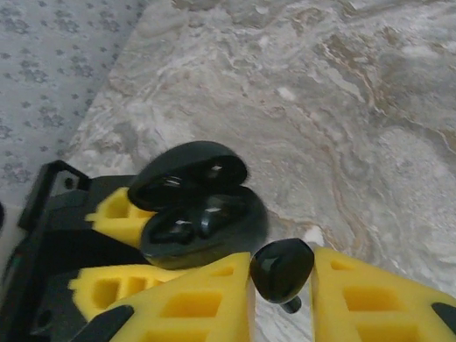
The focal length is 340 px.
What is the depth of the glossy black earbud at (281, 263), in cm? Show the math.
True size ≈ 1.5 cm
Endpoints: (270, 301), (290, 238)
Apparent size = √((290 - 270)² + (301 - 238)²) = 66 px
Distance from the camera = focal length × true size / apparent size = 340 × 1.5 / 66 = 7.7 cm
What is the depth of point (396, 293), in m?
0.069
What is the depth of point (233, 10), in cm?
56.6
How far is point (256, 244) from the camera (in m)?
0.128
